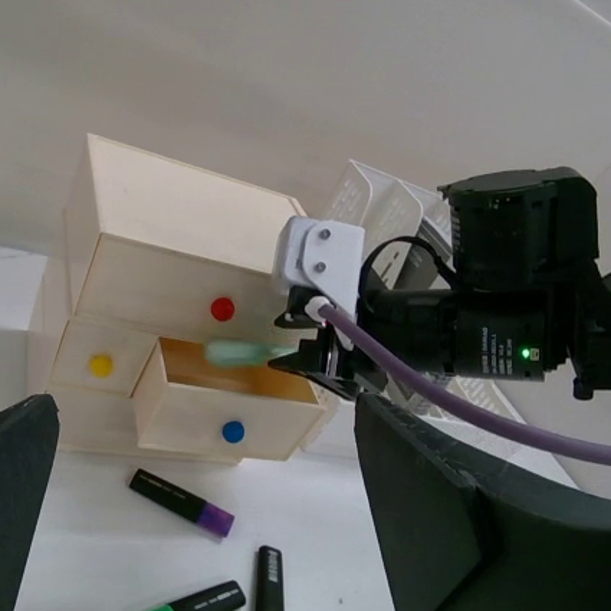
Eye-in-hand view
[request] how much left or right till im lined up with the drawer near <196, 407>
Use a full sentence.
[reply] The left/right displacement of the drawer near <196, 407> relative to the tool tip is 1.6 centimetres left.
